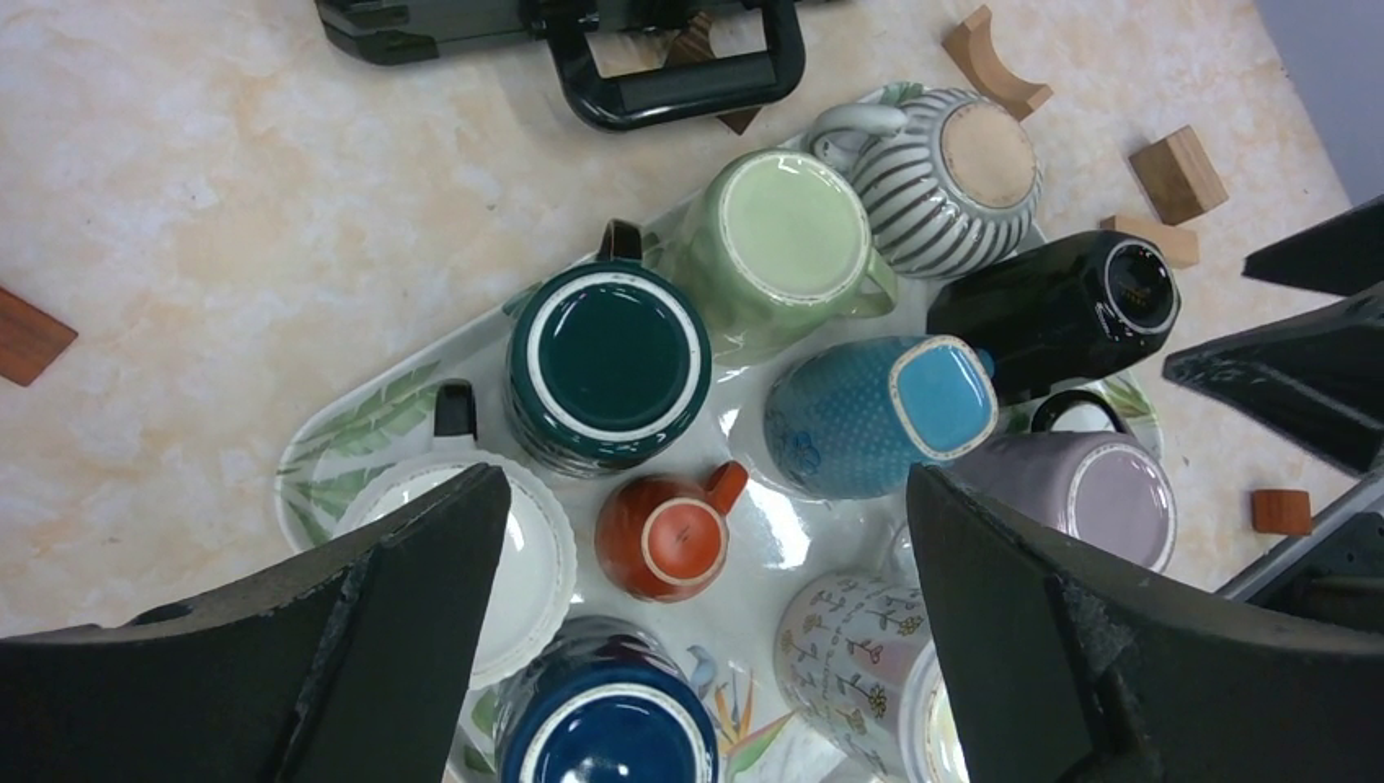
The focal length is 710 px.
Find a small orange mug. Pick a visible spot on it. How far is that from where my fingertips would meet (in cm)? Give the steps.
Where the fingertips would meet: pixel (703, 483), depth ~ 14.9 cm
Small orange mug: pixel (660, 526), depth ~ 30.6 cm
Ahead = object depth - fingertip depth = 30.6 - 14.9 = 15.7 cm
Right of the fingertips ~ -1.9 cm
Down from the fingertips ~ 3.9 cm
Total distance = sqrt(ahead**2 + right**2 + down**2) = sqrt(15.7**2 + (-1.9)**2 + 3.9**2) = 16.3 cm
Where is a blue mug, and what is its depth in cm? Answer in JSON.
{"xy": [882, 406], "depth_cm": 29.4}
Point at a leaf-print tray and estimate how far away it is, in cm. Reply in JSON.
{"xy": [800, 537], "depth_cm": 38.2}
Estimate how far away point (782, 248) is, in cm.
30.8
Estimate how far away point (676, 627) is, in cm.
35.6
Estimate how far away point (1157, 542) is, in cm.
34.7
